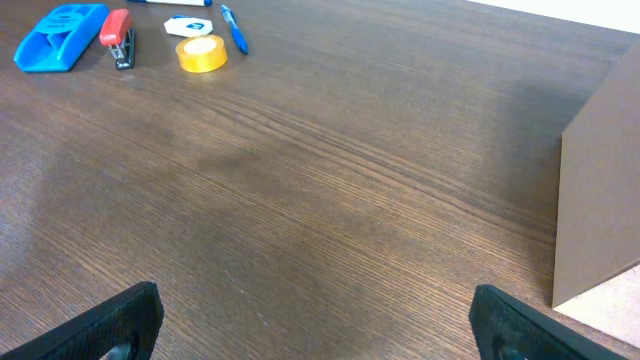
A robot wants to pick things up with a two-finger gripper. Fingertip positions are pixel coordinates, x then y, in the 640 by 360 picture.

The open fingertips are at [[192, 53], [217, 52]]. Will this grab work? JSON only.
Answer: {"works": false, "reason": "too_narrow"}

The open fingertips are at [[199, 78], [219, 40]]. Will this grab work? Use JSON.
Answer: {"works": true}

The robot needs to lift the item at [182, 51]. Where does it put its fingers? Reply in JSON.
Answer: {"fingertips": [[171, 64], [234, 52]]}

